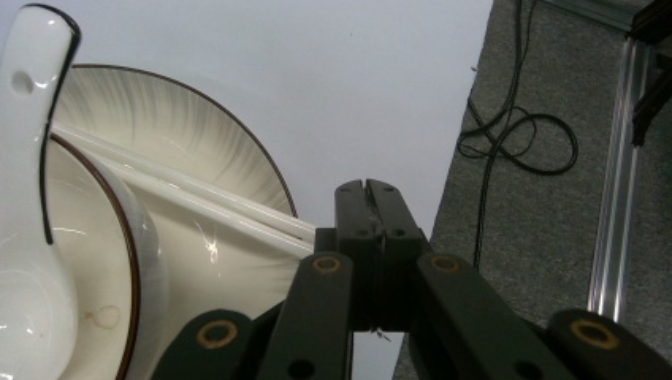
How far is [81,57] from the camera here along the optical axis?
18.3 cm

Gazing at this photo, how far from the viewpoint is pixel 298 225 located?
0.478 ft

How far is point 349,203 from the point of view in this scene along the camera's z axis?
0.315ft

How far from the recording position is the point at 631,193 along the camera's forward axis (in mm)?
977

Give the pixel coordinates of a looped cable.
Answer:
(522, 143)

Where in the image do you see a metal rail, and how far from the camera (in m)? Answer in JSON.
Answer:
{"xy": [617, 173], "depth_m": 0.985}

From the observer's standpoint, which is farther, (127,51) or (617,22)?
(617,22)

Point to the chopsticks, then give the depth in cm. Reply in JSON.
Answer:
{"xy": [198, 197], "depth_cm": 16.1}

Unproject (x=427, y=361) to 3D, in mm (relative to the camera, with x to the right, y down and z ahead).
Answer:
(19, 35, 70)

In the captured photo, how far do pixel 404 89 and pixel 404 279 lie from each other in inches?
5.72

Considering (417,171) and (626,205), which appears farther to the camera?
(626,205)

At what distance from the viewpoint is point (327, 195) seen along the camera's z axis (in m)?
0.181

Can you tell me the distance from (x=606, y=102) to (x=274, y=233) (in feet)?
4.104

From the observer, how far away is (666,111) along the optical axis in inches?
41.28

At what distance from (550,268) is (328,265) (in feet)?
3.352

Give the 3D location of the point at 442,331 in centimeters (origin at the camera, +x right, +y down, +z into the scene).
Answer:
(1.9, 2.5, 6.0)

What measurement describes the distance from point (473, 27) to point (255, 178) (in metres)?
0.165

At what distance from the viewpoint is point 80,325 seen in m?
0.140

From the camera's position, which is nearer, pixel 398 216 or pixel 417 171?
pixel 398 216

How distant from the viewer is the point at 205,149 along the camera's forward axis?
0.165 m
